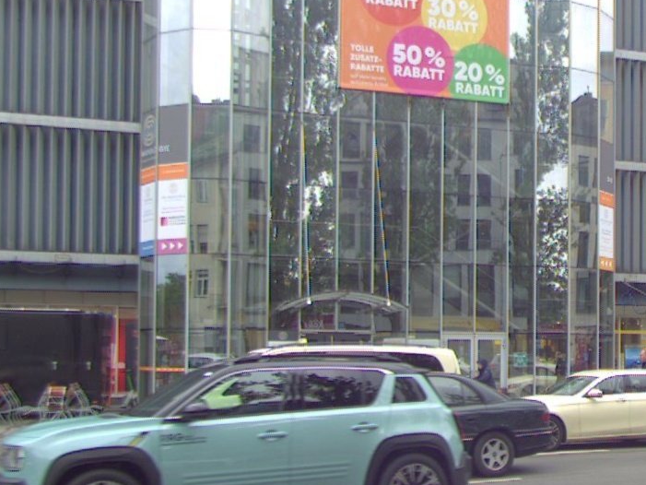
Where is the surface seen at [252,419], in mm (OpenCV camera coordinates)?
(-575, 1460, 7921)

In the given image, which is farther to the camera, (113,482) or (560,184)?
(560,184)

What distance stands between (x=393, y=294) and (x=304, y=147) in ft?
28.7

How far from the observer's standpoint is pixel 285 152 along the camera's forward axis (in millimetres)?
31130

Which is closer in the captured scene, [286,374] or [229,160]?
[286,374]

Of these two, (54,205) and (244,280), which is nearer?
(244,280)

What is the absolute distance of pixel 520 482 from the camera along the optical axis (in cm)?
1054

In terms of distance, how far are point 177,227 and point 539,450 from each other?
47.6ft

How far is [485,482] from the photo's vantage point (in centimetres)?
827

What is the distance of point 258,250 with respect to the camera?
82.2ft

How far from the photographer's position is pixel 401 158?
25847mm

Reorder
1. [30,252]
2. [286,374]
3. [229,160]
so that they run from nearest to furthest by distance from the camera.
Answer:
[286,374], [229,160], [30,252]

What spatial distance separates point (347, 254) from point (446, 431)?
16944 millimetres

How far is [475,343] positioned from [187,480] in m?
20.7

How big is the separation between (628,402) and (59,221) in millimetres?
19374

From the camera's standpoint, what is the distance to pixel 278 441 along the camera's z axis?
7.83m

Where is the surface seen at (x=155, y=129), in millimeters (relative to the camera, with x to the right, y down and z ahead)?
(-4223, -2783, 25560)

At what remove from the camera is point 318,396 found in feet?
29.1

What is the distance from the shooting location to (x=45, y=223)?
2969cm

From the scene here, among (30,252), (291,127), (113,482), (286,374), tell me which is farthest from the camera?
(30,252)

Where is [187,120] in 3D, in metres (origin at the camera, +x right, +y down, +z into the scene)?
(-3.34, -2.97, 24.99)

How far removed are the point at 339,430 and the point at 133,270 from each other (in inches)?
922

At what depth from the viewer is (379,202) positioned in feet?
96.6
